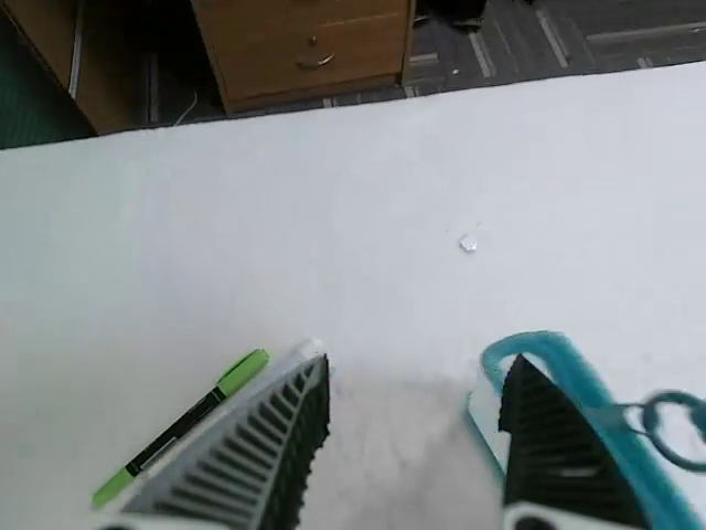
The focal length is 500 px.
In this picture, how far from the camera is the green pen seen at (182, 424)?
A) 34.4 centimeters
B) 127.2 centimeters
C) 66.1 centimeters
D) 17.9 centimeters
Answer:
A) 34.4 centimeters
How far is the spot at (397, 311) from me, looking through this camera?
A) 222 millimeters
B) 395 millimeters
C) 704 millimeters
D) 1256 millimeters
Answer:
B) 395 millimeters
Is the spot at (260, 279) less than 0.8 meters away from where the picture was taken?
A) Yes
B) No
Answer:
A) Yes
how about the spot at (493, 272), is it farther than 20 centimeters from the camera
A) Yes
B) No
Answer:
A) Yes
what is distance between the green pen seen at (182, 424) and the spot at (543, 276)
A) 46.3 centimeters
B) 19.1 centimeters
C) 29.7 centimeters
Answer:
C) 29.7 centimeters
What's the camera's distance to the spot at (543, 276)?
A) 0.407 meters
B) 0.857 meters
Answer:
A) 0.407 meters
